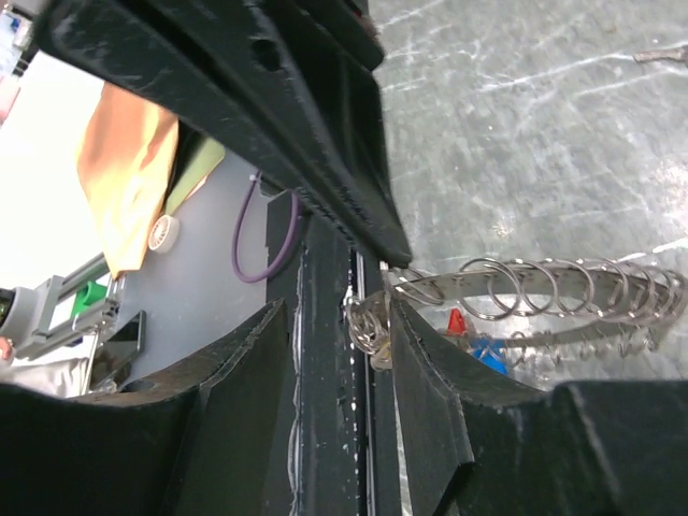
The arm's lateral step to align the jaws with the small silver key is 22.7 cm right.
Only counting the approach direction, the small silver key is forward of the fingertip plane by 21.7 cm.
